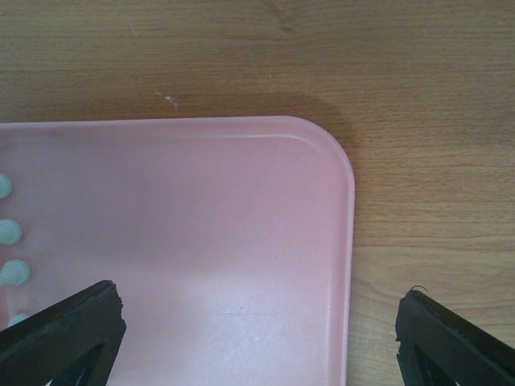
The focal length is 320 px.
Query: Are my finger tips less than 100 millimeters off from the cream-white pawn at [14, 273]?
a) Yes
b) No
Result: b
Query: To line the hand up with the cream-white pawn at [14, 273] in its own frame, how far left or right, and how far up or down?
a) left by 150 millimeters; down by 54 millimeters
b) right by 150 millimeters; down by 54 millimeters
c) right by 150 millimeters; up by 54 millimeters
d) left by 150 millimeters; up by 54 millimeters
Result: a
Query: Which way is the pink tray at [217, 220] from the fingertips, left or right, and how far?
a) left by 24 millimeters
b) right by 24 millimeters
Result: a
